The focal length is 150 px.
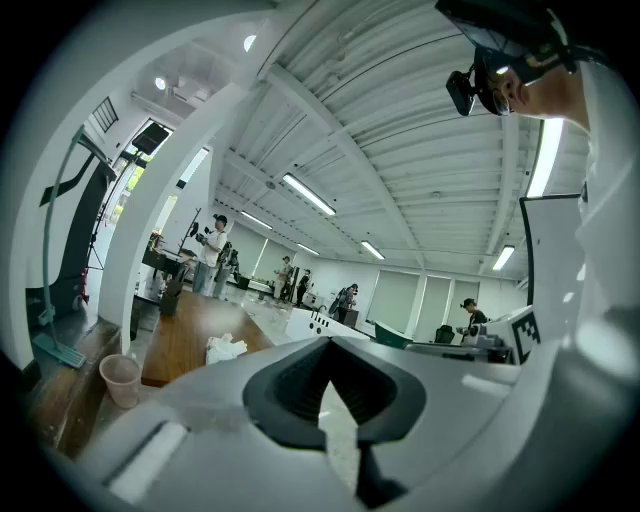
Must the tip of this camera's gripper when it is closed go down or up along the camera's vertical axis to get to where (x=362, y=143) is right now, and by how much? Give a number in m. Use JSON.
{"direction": "up", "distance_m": 1.461}

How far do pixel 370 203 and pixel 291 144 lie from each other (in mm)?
1667

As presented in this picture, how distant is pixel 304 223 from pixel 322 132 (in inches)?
117.11

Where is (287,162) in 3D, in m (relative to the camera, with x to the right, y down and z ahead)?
(-0.602, -1.610, 2.269)

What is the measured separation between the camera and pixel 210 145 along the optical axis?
3.995 meters

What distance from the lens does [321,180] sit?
2451 millimetres

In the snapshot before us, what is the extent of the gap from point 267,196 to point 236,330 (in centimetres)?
355.8

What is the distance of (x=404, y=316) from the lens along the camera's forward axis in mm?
3884

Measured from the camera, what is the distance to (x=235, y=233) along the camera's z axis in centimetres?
445.5

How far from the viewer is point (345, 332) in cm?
222.8

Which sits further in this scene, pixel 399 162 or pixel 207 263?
pixel 207 263

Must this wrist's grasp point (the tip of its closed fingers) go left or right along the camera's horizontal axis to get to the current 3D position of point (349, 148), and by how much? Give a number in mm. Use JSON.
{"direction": "right", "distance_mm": 292}

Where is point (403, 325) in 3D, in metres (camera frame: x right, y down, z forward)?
(2.280, 1.926, 3.820)

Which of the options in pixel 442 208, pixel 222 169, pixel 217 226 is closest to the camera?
pixel 442 208

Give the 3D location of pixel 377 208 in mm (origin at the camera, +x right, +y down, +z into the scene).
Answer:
(1025, -939, 2705)

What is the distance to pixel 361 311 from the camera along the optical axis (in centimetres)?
439.6

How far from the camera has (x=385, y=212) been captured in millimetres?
2728

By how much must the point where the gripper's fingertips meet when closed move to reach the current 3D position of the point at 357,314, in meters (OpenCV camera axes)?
(1.025, 1.662, 4.264)

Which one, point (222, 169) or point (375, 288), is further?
point (375, 288)

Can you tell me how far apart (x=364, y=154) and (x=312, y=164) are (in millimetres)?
835

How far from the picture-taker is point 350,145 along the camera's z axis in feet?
4.939

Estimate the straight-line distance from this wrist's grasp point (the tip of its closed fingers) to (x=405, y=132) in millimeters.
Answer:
2009

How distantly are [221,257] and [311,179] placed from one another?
2168mm

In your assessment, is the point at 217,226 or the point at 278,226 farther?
the point at 278,226

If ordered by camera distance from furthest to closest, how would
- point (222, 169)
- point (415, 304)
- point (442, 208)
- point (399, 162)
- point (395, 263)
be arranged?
point (395, 263), point (415, 304), point (222, 169), point (442, 208), point (399, 162)

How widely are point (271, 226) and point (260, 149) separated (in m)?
2.712

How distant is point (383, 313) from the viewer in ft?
13.820
